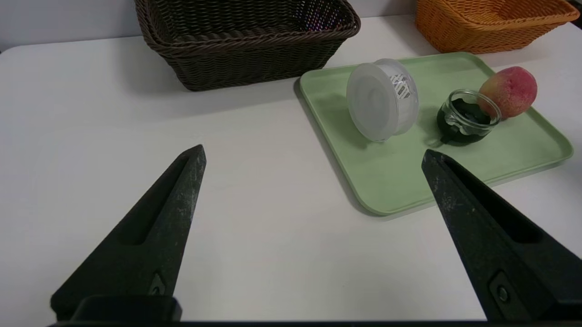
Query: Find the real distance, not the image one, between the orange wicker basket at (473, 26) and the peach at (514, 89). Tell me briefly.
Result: Close to 13.4 centimetres.
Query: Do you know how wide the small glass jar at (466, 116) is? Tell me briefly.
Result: The small glass jar at (466, 116): about 7.2 centimetres.
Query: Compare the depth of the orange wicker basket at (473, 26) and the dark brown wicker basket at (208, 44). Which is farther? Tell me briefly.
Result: The orange wicker basket, it's more distant.
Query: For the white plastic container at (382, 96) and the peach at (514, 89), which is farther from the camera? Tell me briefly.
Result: I think the peach.
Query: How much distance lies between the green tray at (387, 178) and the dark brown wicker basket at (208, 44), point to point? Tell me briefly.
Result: That's roughly 28.1 centimetres.
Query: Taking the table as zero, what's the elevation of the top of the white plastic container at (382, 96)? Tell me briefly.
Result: It reaches 10.2 centimetres.
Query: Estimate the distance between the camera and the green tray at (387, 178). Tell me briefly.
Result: About 38.8 centimetres.
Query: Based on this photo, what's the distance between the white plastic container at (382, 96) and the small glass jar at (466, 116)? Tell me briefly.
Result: Straight line: 17.1 centimetres.
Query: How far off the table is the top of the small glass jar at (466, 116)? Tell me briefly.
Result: Its top is 5.3 centimetres up.
